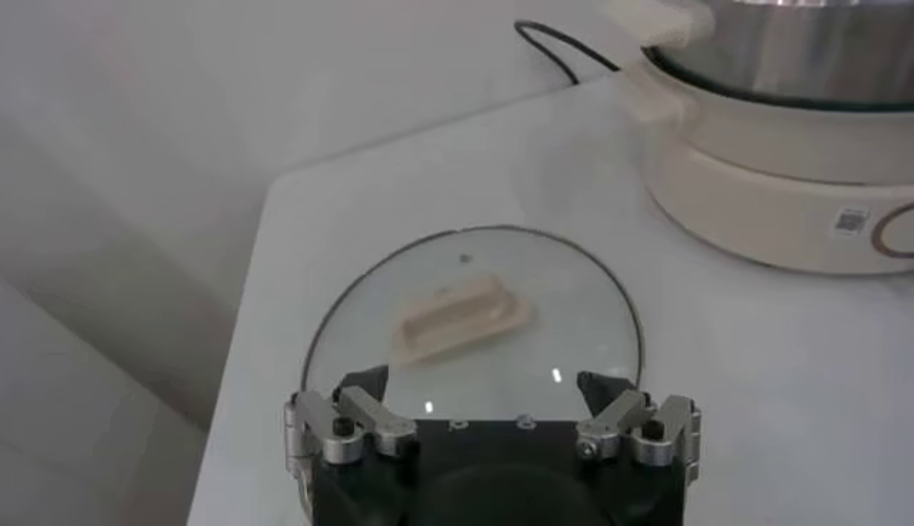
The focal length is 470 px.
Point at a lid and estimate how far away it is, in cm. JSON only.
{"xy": [490, 310], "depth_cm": 36.7}
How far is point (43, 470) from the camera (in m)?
0.50
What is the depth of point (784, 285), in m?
0.37
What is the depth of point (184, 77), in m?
0.55
